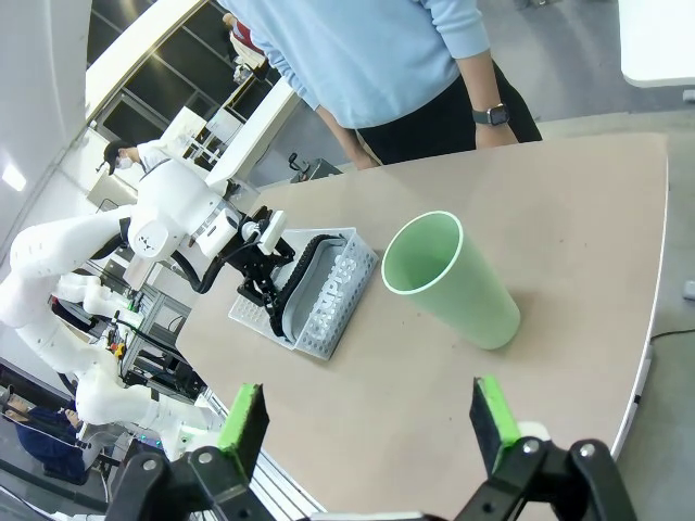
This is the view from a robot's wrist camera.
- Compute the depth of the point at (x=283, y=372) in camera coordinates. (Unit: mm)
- About 663 millimeters from the camera.
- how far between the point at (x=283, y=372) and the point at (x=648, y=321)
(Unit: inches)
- Best guess: 22.0 inches.
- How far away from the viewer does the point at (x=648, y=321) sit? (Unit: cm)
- Estimated at 30.1 centimeters.
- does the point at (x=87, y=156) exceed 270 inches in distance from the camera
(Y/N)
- N
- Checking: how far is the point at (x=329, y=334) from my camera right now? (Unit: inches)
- 23.1 inches, roughly.
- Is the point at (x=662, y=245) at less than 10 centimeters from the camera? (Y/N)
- N
